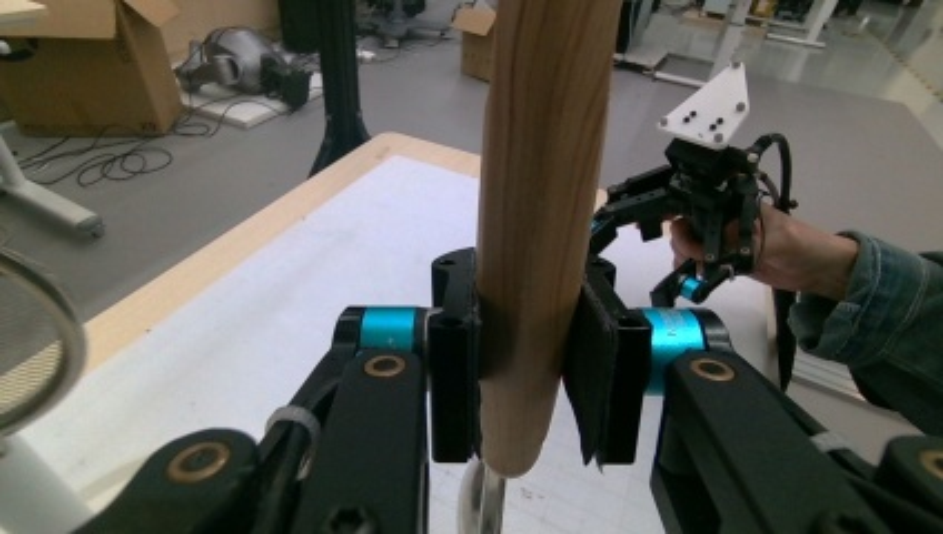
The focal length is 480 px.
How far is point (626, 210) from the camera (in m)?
0.384
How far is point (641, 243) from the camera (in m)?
0.581
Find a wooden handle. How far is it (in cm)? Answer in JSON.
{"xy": [554, 34], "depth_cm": 6.6}
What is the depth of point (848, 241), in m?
0.388
